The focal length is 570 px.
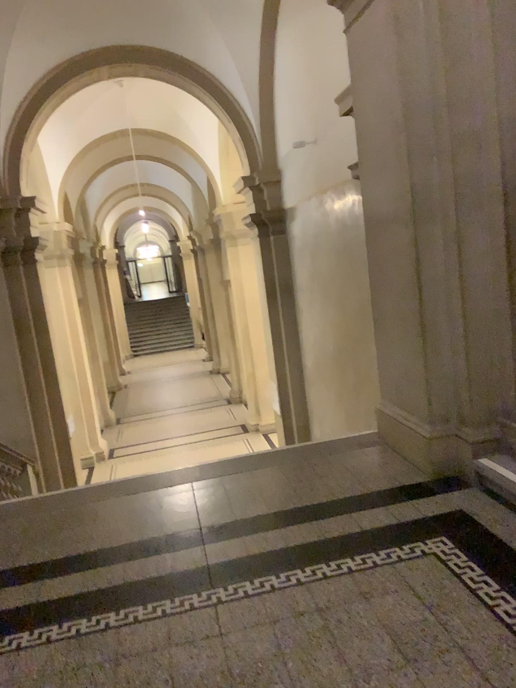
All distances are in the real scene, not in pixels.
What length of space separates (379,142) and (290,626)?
8.72 feet

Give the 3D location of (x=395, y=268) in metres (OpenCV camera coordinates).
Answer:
(0.85, -0.46, 3.56)

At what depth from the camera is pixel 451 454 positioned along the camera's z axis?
3289 millimetres

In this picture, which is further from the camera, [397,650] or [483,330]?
[483,330]

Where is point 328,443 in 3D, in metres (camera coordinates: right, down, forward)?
(0.52, 0.76, 4.29)

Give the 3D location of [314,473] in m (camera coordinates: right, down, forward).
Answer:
(0.36, 0.85, 3.73)

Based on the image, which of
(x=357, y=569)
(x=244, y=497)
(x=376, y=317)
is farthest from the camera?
(x=376, y=317)

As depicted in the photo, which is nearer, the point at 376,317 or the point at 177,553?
the point at 177,553

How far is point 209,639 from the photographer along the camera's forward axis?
222cm

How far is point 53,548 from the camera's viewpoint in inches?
123

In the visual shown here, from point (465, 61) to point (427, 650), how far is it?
2728 millimetres

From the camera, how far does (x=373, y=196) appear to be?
357 centimetres

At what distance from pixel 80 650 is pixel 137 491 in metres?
1.52

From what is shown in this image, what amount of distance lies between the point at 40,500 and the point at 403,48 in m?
3.55

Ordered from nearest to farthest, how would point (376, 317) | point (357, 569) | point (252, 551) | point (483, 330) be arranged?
1. point (357, 569)
2. point (252, 551)
3. point (483, 330)
4. point (376, 317)

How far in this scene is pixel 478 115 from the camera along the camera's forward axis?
117 inches

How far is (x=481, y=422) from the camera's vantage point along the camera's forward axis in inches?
127

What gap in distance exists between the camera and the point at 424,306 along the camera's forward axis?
3352 mm

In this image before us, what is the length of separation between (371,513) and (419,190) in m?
1.82

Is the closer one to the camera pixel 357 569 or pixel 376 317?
pixel 357 569

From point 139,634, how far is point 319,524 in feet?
3.62

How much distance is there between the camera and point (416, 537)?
2775mm

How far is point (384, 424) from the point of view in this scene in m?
4.05
